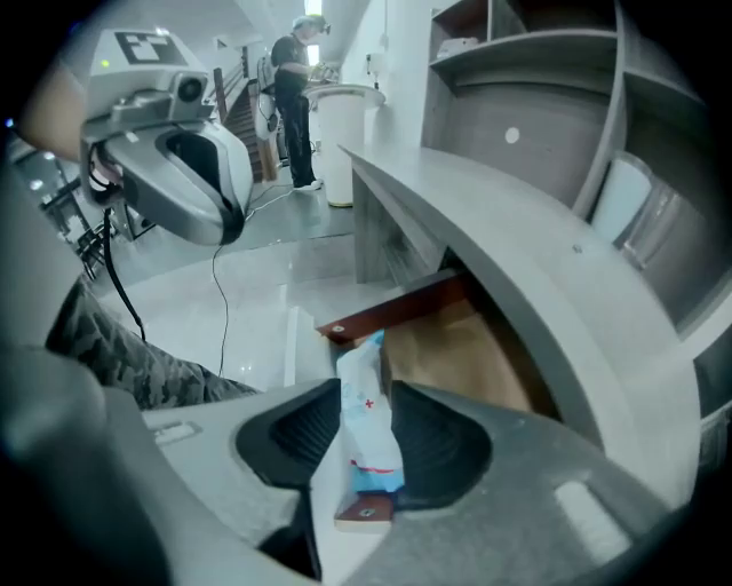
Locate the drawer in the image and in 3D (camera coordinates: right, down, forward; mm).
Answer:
(458, 356), at (95, 66, 165)

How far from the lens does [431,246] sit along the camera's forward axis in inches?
6.80

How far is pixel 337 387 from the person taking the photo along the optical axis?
0.329ft

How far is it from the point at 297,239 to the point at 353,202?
0.37m

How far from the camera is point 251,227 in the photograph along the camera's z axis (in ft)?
3.09

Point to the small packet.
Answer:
(368, 441)

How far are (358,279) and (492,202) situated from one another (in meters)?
0.91

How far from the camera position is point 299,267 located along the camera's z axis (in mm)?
935

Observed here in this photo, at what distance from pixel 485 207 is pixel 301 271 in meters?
0.99

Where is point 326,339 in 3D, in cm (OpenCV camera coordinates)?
(-5.2, 5.5, 20.3)

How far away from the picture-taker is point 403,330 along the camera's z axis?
20.3cm

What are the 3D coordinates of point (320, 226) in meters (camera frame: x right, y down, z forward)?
(-0.278, -0.398, 0.939)

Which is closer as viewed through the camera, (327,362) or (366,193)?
(327,362)

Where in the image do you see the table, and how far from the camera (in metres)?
[480, 230], 0.072 metres

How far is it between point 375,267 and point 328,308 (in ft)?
1.13

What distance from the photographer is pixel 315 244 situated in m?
0.86

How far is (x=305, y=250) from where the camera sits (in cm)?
87.1

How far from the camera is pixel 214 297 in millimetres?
900

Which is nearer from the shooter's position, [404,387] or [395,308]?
[404,387]
